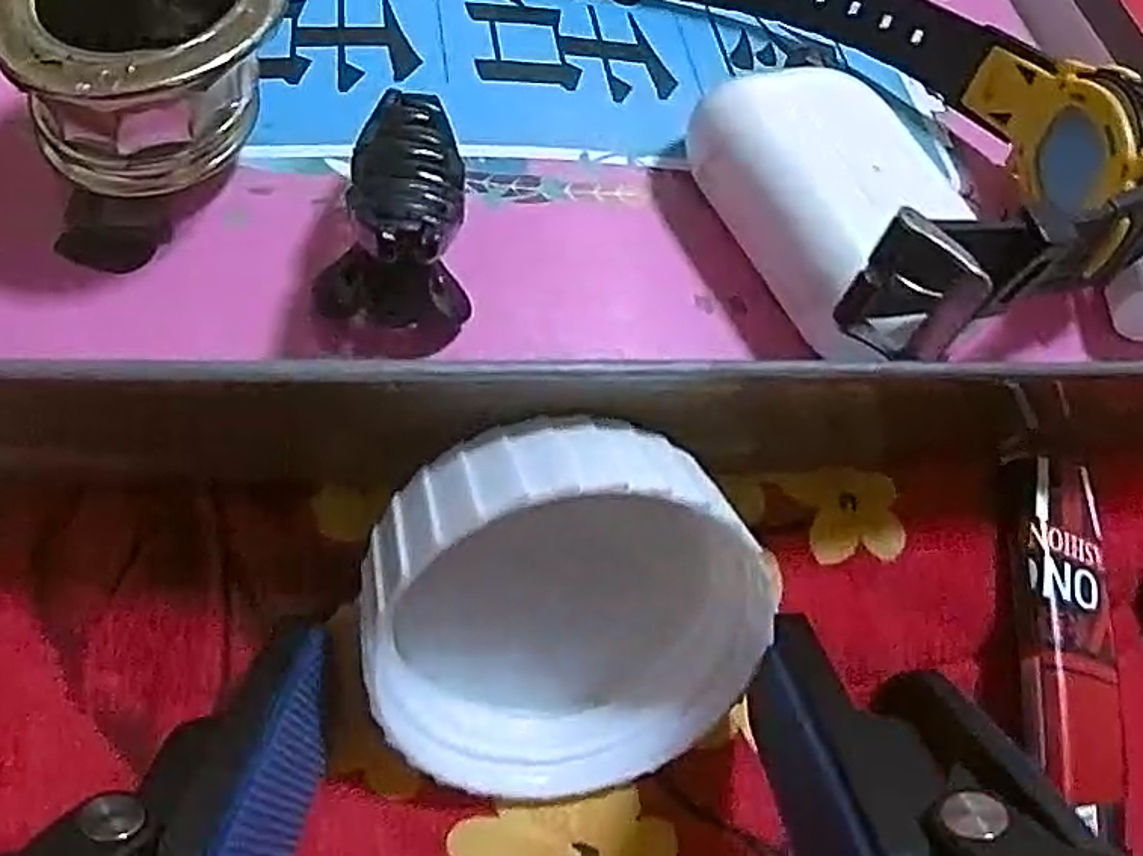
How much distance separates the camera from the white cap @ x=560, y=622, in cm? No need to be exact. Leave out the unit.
11
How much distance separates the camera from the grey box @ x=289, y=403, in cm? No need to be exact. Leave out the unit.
10
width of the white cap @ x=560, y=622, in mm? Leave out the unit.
49
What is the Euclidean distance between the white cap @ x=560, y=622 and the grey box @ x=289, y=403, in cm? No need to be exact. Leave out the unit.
4
